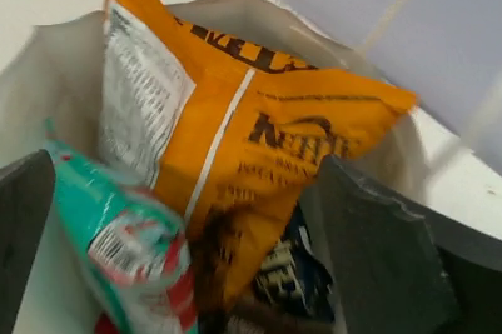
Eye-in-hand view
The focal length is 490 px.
<question>How far across, left or right, is the packet located at (223,121) from the jaws?</question>
<answer>right 1.4 cm</answer>
<question>How far forward of the tool tip is the packet located at (223,121), along the tool axis?</question>
<answer>~5.1 cm</answer>
